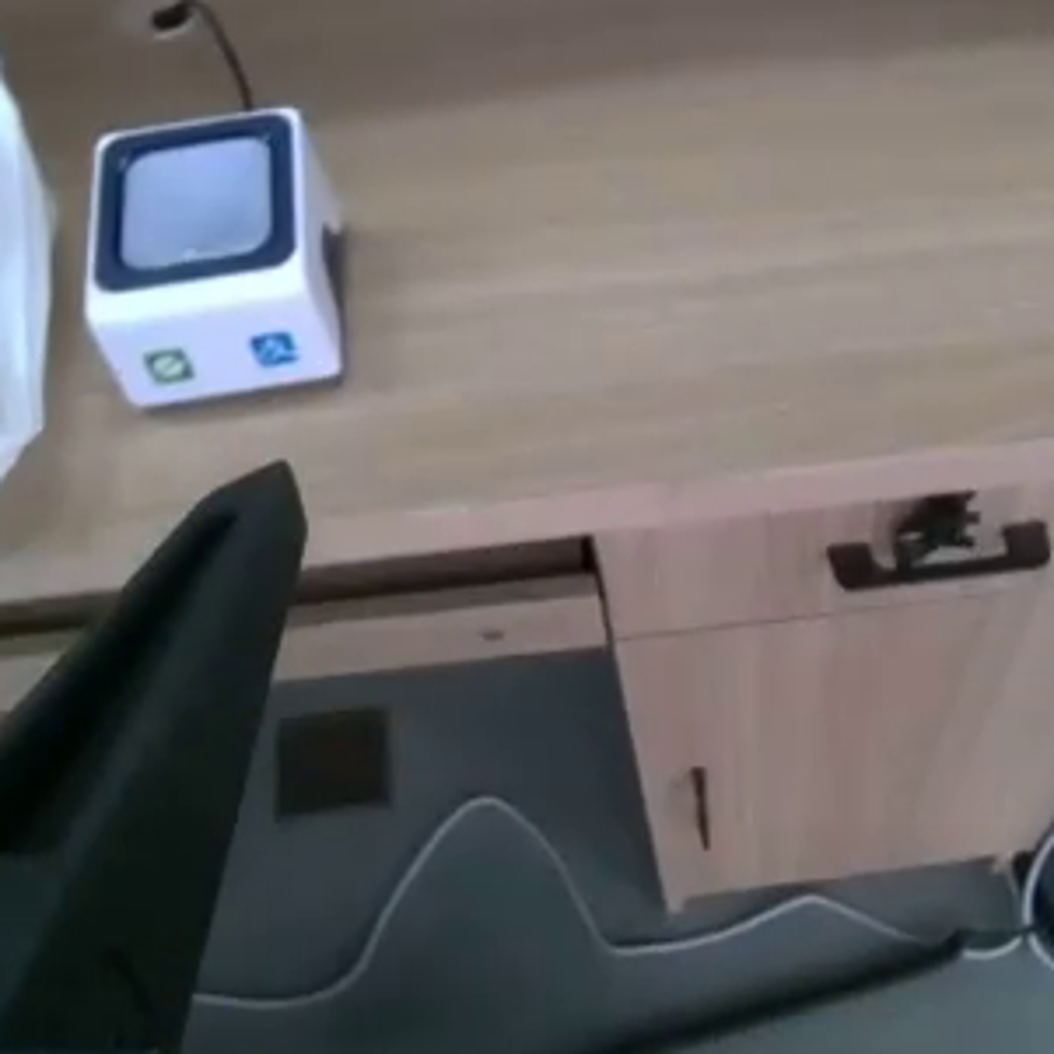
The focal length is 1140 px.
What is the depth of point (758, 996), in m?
1.052
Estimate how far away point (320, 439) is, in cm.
48.8
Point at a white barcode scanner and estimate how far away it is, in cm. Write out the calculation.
Location: (218, 236)
Edge pixels: (193, 124), (233, 394)
Size in pixels = sqrt((233 - 193)**2 + (394 - 124)**2) = 273 px
True size ~ 11.8 cm
Distance = focal length * true size / size in pixels = 1140 * 11.8 / 273 = 49.3 cm
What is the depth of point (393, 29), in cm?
65.2
